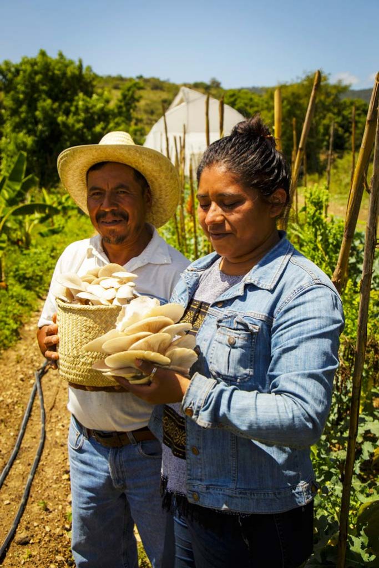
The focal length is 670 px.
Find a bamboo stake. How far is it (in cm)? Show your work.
Position in the image: (304, 138)
Opposite edges: (283, 227), (318, 71)
Span in the image = sqrt((318 - 283)**2 + (227 - 71)**2) = 160 px
True span ~ 53.5 cm
Distance = focal length * true span / span in the image = 670 * 53.5 / 160 = 224.0 cm
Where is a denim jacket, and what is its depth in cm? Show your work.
Position in the image: (259, 385)
Opposite edges: (239, 510), (284, 235)
Span in the image = sqrt((284 - 239)**2 + (510 - 235)**2) = 279 px
True span ~ 60.1 cm
Distance = focal length * true span / span in the image = 670 * 60.1 / 279 = 144.3 cm
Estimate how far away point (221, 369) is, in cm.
147.5
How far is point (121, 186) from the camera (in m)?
1.983
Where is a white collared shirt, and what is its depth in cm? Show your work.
Position in the image: (148, 283)
Opposite edges: (101, 428), (150, 226)
Span in the image = sqrt((150 - 101)**2 + (428 - 226)**2) = 208 px
True span ~ 60.0 cm
Distance = focal length * true span / span in the image = 670 * 60.0 / 208 = 193.3 cm
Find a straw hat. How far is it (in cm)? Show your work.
Position in the image: (129, 157)
Opposite edges: (60, 154), (178, 188)
Span in the image = sqrt((178 - 60)**2 + (188 - 154)**2) = 123 px
True span ~ 37.5 cm
Distance = focal length * true span / span in the image = 670 * 37.5 / 123 = 204.3 cm
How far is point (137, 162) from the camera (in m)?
1.992
